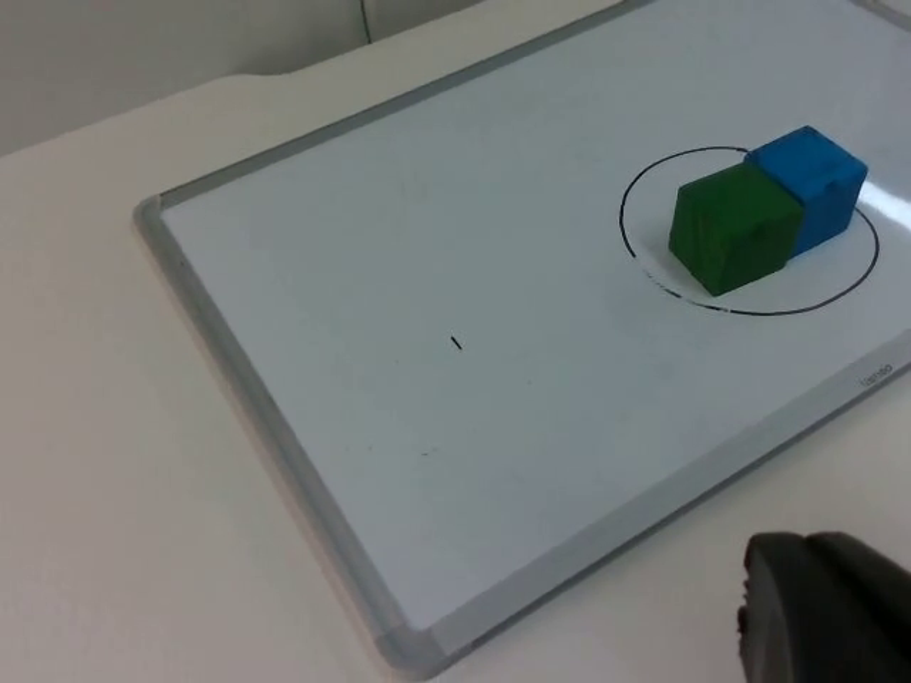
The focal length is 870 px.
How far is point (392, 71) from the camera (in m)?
0.70
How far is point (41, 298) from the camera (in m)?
0.56
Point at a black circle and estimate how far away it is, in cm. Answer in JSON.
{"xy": [716, 148], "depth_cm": 60.4}
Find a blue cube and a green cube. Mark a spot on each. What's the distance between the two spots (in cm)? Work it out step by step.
Blue cube: pixel (807, 164), depth ≈ 50.7 cm
Green cube: pixel (738, 221), depth ≈ 48.3 cm
Gap in the image plane ≈ 5.9 cm
Depth gap = 50.7 - 48.3 = 2.4 cm
Straight-line distance = √(gap in the image plane² + depth gap²) = √(5.9² + 2.4²) = 6.4 cm
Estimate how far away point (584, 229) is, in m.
0.56
